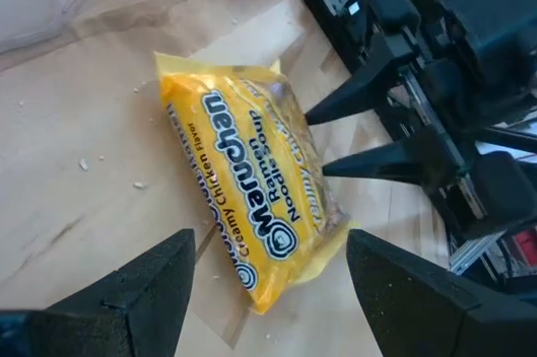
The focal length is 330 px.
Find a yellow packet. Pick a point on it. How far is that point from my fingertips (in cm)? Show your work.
Where the fingertips would meet: at (272, 243), depth ≈ 11.0 cm
Yellow packet: at (231, 104), depth ≈ 18.6 cm
Forward = object depth - fingertip depth = 18.6 - 11.0 = 7.6 cm
Right of the fingertips ≈ -1.6 cm
Down from the fingertips ≈ -6.5 cm
Straight-line distance = √(forward² + right² + down²) = √(7.6² + (-1.6)² + (-6.5)²) = 10.1 cm
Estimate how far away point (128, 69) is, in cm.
18.3
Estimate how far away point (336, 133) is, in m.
0.362
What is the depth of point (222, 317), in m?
0.170
